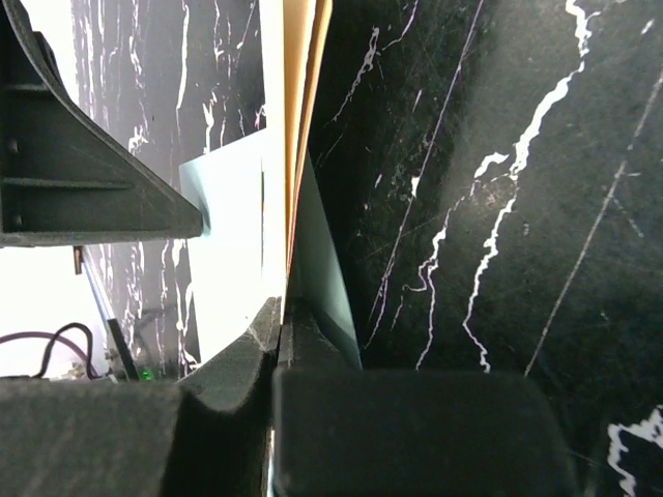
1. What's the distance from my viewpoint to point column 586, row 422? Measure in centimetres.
8.1 cm
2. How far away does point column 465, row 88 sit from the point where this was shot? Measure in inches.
3.7 in
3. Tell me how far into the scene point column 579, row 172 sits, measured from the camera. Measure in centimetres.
7.7 cm
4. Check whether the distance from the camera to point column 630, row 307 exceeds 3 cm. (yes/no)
yes
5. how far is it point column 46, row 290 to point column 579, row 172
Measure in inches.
29.2 in
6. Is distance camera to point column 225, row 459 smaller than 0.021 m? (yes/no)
no
